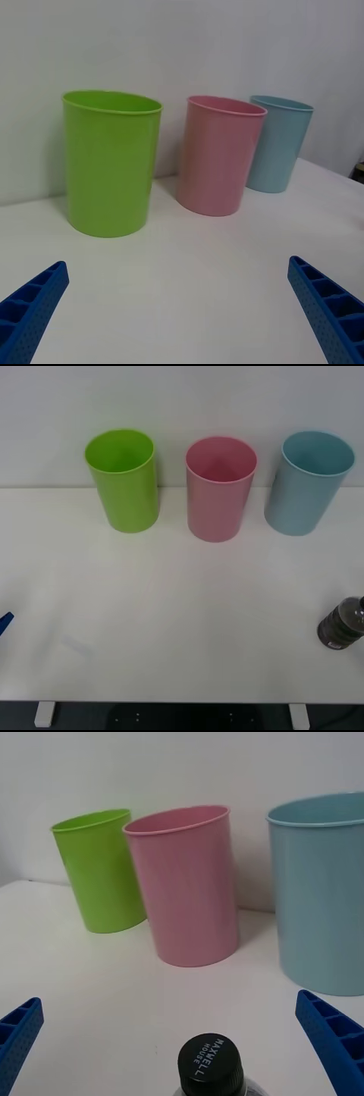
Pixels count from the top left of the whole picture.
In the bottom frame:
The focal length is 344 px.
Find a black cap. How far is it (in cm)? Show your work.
Location: (212, 1070)
Opposite edges: (180, 1079), (242, 1069)
Size in pixels = sqrt((242 - 180)**2 + (1079 - 1069)**2) = 63 px
Real size ~ 2.9 cm
Distance from the camera = focal length * real size / size in pixels = 344 * 2.9 / 63 = 15.8 cm
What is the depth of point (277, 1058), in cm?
36.5
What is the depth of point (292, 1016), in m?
0.414
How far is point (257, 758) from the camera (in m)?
0.544
